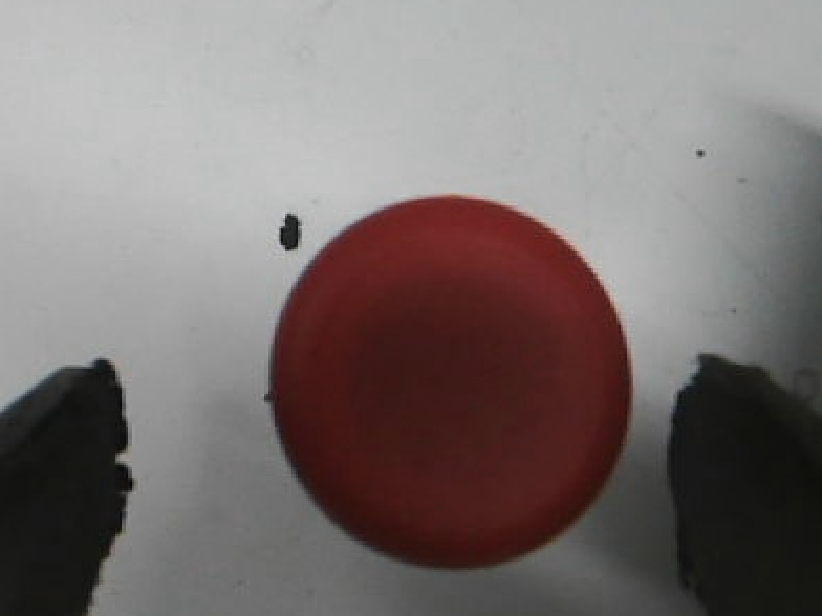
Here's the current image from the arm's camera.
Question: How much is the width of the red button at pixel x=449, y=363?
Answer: Just about 3.8 cm.

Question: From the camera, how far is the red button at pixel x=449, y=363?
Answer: Looks like 10.6 cm.

